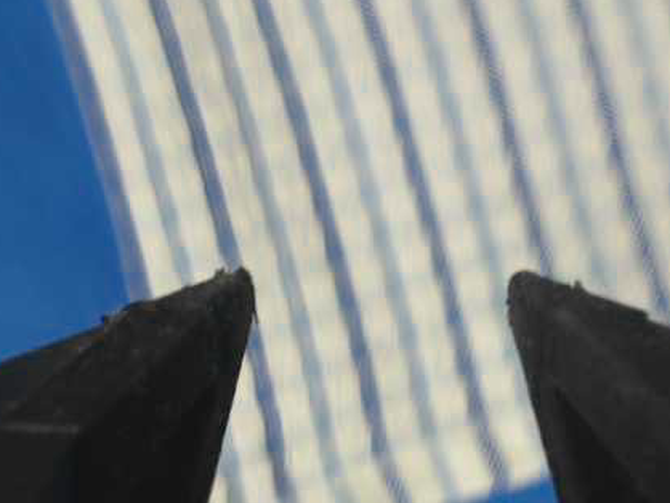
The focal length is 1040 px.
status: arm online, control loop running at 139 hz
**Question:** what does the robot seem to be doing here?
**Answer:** it seems to be reaching toward a piece of fabric, maybe to grab or fold it.

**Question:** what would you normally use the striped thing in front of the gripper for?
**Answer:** it looks like a cloth or towel, normally used for drying or wiping things.

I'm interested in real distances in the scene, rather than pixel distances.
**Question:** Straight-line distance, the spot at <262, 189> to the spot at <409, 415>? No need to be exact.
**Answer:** Around 69 mm

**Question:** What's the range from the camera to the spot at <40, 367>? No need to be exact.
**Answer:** Around 98 mm

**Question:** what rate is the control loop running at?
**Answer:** 139 hz

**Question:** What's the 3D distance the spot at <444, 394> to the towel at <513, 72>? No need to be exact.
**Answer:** Around 86 mm

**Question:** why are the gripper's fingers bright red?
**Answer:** they aren't red, they're black

